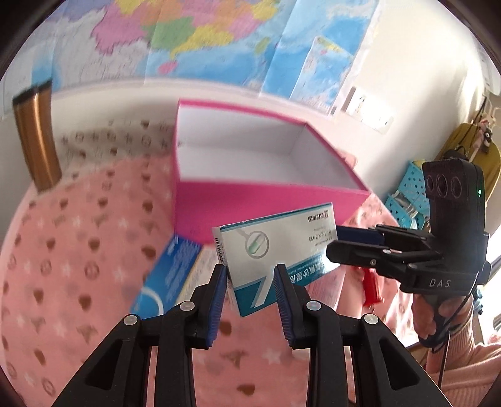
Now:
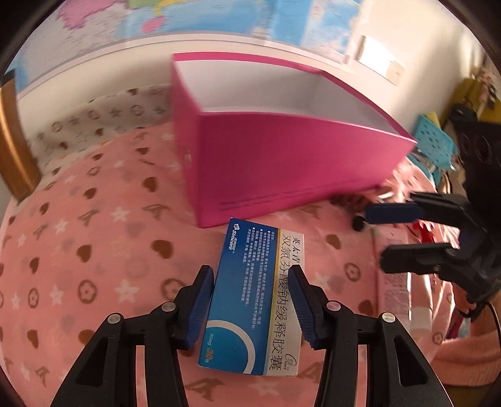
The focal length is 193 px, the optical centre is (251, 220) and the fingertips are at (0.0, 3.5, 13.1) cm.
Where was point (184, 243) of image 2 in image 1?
[163, 252]
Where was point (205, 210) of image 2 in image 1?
[180, 235]
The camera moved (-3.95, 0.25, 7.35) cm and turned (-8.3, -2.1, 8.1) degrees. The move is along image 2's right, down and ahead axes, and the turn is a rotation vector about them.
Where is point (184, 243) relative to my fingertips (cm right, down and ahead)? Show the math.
In image 1: (163, 252)
Lens distortion: small
Without the rotation = (163, 252) rotated by (8.3, 2.1, -8.1) degrees = (176, 235)
Shift in x = 176 − 184 = -8 px, too small to triangulate
Estimated depth ≈ 15.4 cm
Right of the camera ≈ -5.6 cm
Down from the camera ≈ 1.9 cm
From the fingertips = (right, down, depth) − fingertips = (-5.6, 1.9, 15.4) − (0.0, 3.5, 13.1) = (-5.6, -1.6, 2.3) cm
Between the fingers? no
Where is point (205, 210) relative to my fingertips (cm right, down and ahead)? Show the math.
In image 1: (180, 235)
Lens distortion: too large to triangulate
Estimated depth ≈ 14.4 cm
Right of the camera = (x − centre x) × depth ÷ focal length = (205 − 251) × 14.4 ÷ 193 = -3.4 cm
Down from the camera = (y − centre y) × depth ÷ focal length = (210 − 220) × 14.4 ÷ 193 = -0.7 cm
From the fingertips = (right, down, depth) − fingertips = (-3.4, -0.7, 14.4) − (0.0, 3.5, 13.1) = (-3.4, -4.2, 1.3) cm
Between the fingers? no
